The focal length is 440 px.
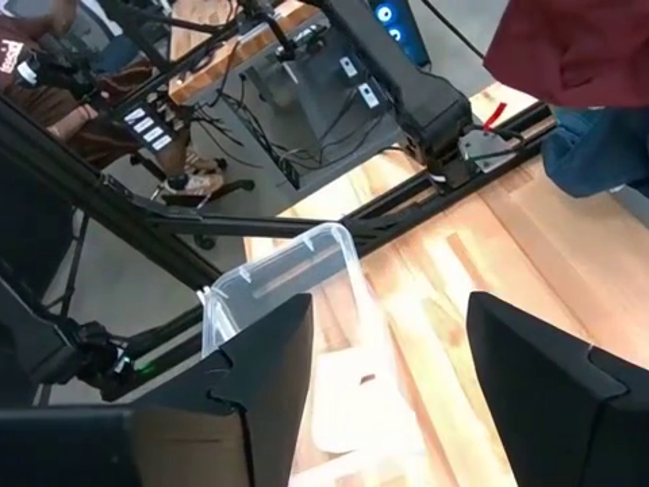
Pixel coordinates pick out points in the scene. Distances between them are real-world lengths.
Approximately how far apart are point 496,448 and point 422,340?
0.471 feet

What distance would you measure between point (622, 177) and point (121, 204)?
1.708 ft

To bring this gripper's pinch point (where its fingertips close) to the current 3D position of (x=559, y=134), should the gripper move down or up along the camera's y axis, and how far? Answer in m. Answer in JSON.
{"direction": "up", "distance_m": 0.133}

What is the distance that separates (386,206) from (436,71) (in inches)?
72.27

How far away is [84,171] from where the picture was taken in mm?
470

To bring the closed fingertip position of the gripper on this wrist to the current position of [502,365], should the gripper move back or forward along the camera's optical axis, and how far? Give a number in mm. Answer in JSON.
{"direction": "back", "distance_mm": 25}

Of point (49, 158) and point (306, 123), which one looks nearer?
point (49, 158)

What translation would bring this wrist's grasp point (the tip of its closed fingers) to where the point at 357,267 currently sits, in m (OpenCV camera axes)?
(0.015, 0.006, 0.332)

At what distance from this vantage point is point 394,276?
59.6 centimetres

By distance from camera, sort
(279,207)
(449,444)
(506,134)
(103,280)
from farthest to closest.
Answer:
(103,280)
(279,207)
(506,134)
(449,444)

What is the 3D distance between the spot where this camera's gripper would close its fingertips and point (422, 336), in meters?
0.44

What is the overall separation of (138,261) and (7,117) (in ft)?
7.90

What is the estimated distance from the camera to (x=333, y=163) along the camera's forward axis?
184.6 cm

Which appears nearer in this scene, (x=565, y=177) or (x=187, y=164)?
(x=565, y=177)

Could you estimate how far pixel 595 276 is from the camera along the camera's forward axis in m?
0.46

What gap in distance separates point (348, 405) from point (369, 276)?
0.18 meters

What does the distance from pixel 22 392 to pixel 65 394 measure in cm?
28.6

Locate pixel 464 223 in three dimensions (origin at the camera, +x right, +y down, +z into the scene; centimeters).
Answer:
(19.1, -2.7, 58.6)

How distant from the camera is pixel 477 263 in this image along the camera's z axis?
54.1 cm

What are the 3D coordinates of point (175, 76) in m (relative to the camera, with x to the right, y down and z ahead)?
(-0.499, -0.562, 1.511)

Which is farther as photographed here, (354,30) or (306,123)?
(306,123)

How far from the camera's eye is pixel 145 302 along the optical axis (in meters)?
2.39

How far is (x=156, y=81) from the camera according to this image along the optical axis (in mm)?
1535

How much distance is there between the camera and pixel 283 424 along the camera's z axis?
0.08 meters

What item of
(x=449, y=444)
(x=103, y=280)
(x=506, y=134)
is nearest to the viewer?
(x=449, y=444)

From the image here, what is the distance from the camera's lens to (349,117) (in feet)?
6.51

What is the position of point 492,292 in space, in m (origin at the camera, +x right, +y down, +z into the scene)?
(0.200, 0.058, 0.508)
